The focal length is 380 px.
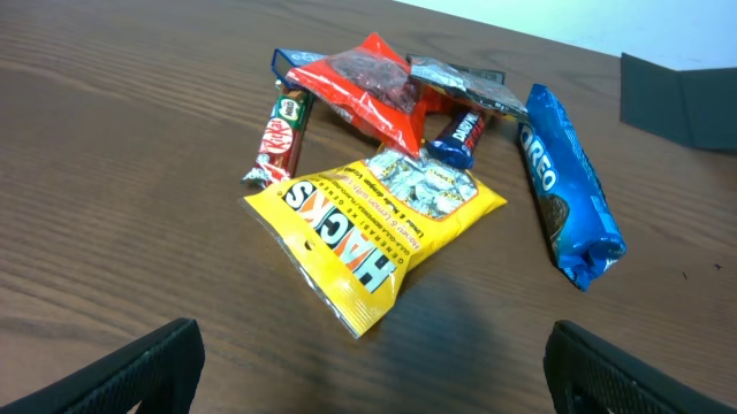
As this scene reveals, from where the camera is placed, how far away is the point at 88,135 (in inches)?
11.35

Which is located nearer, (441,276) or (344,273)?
(344,273)

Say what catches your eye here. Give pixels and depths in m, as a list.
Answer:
- blue Oreo pack (564, 197): 0.271 m
- KitKat bar (276, 137): 0.285 m
- red bag (362, 79): 0.289 m

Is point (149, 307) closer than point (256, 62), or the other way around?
point (149, 307)

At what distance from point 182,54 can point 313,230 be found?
0.272 m

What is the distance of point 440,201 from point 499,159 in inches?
4.75

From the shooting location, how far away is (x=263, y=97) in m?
0.351

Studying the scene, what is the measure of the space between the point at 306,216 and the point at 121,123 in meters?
0.189

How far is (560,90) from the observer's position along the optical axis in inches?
17.56

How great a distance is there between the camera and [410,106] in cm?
29.6

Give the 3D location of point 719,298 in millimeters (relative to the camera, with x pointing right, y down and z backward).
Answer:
(260, 68, -277)

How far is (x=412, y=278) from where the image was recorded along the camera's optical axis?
249 millimetres

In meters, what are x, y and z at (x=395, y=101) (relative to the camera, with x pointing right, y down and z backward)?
(0.019, -0.082, -0.290)

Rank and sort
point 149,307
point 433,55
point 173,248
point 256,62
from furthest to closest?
point 433,55
point 256,62
point 173,248
point 149,307

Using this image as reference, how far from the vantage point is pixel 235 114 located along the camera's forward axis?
0.329m

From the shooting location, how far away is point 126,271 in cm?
22.3

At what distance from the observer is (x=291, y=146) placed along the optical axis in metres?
0.286

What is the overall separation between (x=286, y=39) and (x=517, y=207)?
1.031 ft
